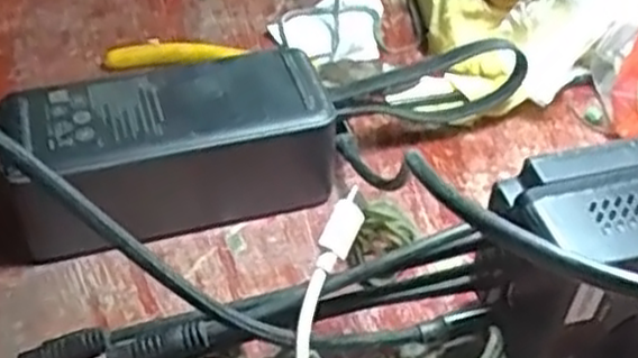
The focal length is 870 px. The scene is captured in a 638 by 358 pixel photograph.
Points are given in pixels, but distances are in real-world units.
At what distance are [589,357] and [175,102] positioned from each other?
0.189 m

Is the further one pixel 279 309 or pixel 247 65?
pixel 247 65

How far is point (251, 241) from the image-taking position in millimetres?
371

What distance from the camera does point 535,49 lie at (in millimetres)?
423

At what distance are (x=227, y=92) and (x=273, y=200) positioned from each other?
5.1 centimetres

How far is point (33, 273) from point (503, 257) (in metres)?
0.189

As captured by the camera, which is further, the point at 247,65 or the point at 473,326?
the point at 247,65

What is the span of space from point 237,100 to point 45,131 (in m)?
0.078

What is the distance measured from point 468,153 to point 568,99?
0.069 m

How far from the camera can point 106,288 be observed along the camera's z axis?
0.352 metres

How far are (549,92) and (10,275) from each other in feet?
0.867

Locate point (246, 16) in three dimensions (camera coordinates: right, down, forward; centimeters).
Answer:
(-4.2, -9.5, 50.4)

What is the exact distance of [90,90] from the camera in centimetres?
35.9

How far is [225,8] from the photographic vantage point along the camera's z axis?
509 millimetres

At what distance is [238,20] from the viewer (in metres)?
0.503

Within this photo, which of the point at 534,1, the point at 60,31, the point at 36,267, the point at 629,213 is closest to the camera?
the point at 629,213

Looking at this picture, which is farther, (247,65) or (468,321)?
(247,65)

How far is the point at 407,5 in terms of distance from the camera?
1.671 feet

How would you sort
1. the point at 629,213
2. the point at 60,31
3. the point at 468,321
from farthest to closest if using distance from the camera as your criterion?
the point at 60,31 → the point at 468,321 → the point at 629,213

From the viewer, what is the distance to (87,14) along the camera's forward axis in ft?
1.661

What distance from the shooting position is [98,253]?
1.190 feet

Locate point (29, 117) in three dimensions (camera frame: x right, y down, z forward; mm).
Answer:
(-116, -25, 350)

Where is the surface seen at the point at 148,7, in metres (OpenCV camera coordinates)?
(-0.101, -0.102, 0.515)
